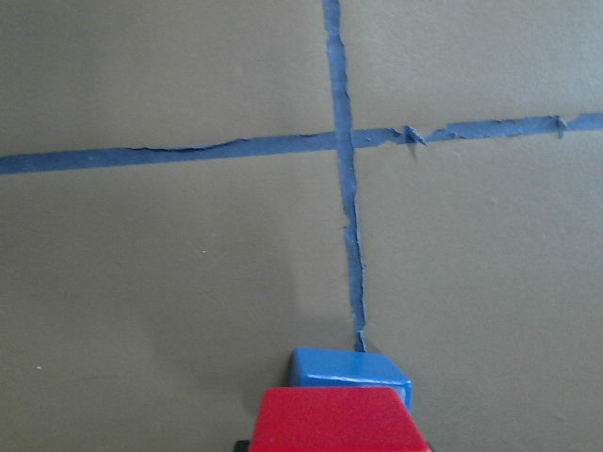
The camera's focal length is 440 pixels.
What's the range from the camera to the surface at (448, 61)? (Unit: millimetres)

Somewhere near 248 millimetres.

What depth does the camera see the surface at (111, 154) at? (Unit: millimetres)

Roughly 232 millimetres from the viewpoint.

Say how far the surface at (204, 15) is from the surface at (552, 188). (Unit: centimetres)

Somewhere around 21.7 centimetres.

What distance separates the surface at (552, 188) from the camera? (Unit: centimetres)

Close to 24.9 centimetres.

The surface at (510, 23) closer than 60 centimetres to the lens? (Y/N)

Y

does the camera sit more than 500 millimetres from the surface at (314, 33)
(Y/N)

N

